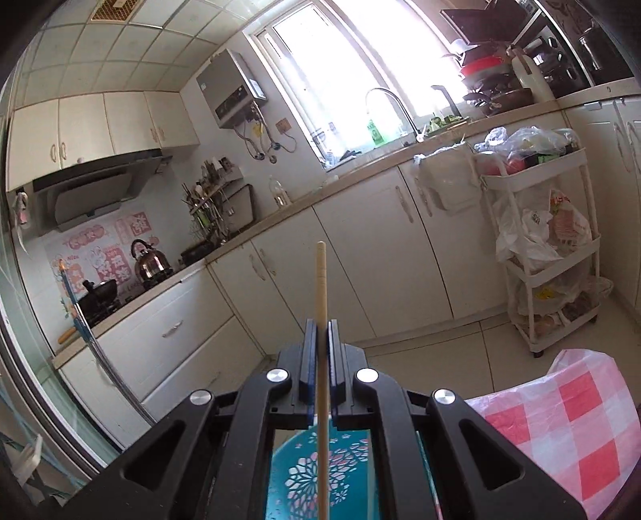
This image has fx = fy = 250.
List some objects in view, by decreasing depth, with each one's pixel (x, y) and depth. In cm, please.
1. green soap bottle: [377, 139], 125.0 cm
2. metal kettle: [151, 262], 123.5 cm
3. white plastic bag: [449, 172], 60.5 cm

